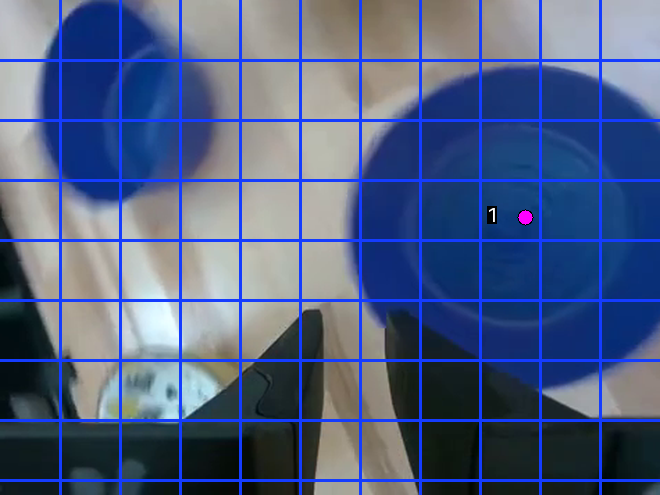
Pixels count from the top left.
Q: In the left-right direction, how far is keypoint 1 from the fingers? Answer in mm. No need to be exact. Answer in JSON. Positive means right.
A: {"right_mm": 85}
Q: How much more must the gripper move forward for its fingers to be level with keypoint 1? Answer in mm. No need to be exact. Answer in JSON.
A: {"estimate_mm": 95}
